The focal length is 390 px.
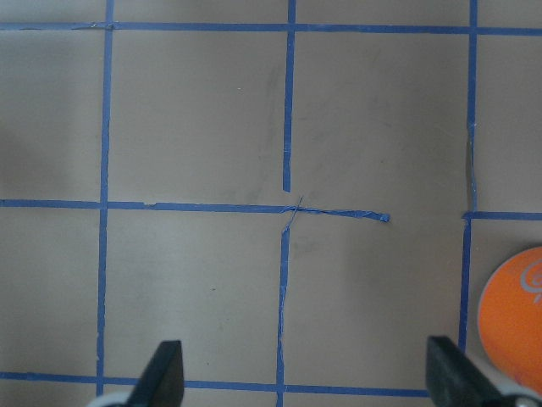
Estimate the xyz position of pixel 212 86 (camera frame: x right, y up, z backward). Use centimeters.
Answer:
(-8.0, 15.7, -52.2)

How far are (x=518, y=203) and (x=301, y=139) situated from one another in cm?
29.7

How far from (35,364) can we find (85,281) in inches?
5.33

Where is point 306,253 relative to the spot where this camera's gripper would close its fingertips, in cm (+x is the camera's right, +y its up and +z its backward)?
(3.4, -0.8, -36.3)

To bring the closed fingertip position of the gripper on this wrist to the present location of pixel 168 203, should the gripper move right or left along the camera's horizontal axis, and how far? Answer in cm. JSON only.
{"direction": "left", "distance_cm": 15.1}

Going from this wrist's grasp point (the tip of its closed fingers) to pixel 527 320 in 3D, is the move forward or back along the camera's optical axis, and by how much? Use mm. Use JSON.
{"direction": "forward", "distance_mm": 248}

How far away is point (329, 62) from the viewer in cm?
51.7

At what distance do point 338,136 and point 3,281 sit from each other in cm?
49.6

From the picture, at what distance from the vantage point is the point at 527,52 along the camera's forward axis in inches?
20.03

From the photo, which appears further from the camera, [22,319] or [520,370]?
[22,319]

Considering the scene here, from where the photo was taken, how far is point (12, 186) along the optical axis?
533mm

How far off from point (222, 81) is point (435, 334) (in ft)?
1.440

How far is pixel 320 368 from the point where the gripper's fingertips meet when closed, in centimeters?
40.4

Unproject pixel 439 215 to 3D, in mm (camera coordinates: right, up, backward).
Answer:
(221, -14, -518)

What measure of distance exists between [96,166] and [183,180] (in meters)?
0.118

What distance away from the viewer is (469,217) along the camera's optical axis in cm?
51.6

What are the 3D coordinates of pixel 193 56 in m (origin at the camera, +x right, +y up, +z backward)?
(-0.104, 0.197, -0.522)

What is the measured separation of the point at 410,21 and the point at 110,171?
1.453ft

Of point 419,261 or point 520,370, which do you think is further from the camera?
point 419,261

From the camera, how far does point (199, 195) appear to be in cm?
52.6

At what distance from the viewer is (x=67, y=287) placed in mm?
534

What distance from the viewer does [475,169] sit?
51.5cm

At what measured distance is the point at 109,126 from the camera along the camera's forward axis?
52.7 centimetres

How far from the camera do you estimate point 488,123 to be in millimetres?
513

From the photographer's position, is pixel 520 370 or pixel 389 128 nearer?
pixel 520 370
